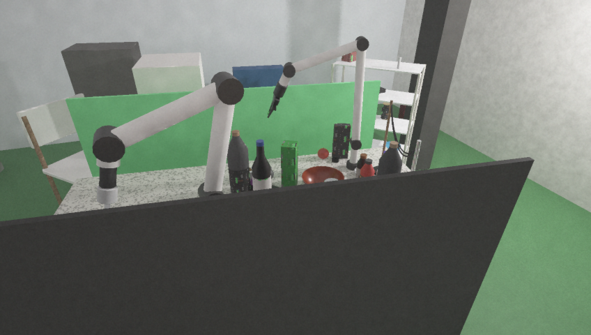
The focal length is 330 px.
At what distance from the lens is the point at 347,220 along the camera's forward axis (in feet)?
3.11

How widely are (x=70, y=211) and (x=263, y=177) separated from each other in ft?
2.68

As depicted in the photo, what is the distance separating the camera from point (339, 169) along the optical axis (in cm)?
167.1

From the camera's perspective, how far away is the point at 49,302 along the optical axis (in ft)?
2.79

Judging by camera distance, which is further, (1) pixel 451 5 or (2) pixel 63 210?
(1) pixel 451 5

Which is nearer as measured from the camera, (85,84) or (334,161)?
(334,161)

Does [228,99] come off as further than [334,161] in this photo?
No

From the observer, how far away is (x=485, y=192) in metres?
1.03

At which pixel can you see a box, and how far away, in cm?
[341, 140], 171.0 cm

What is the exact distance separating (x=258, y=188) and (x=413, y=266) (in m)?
0.64

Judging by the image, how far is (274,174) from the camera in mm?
1624

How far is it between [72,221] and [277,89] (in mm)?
919

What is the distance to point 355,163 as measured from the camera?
1.65m

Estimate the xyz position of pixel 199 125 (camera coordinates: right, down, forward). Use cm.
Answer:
(-52.1, -22.9, 178.1)

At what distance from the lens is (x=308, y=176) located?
5.054 feet

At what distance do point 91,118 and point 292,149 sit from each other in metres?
1.04

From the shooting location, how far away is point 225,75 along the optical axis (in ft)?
3.48

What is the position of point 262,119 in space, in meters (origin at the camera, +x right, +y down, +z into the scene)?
(-0.187, -0.269, 1.848)

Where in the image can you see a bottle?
[238,164]
